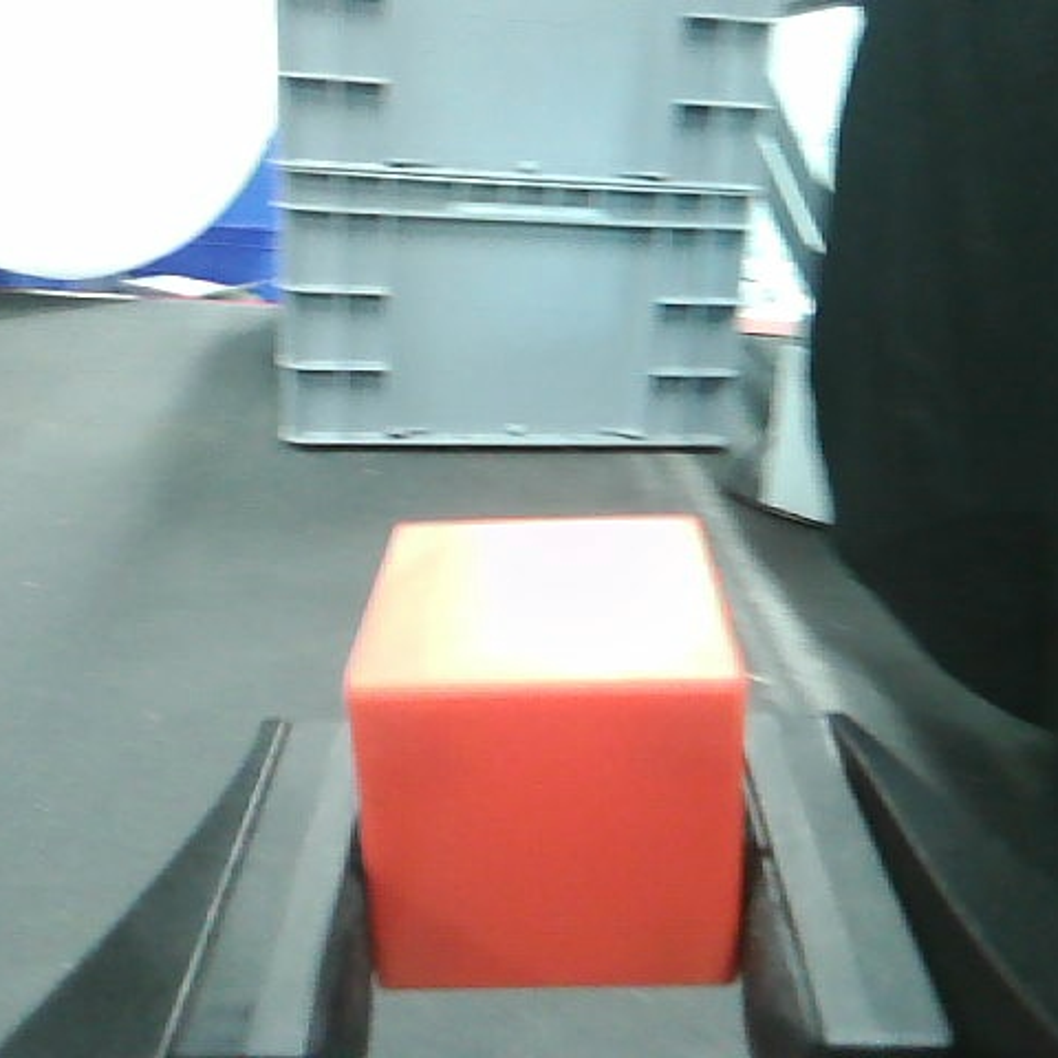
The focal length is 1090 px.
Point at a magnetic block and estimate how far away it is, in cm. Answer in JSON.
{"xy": [549, 684], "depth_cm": 8.6}
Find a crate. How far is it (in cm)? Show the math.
Position in the image: (466, 307)
Edges: (509, 443), (517, 176)
Size in pixels = sqrt((517 - 509)^2 + (443 - 176)^2) = 267 px
True size: about 23.5 cm
Depth = focal length * true size / size in pixels = 1090 * 23.5 / 267 = 95.9 cm
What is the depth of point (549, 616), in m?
0.094
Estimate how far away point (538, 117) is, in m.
0.919
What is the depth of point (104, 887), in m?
0.438
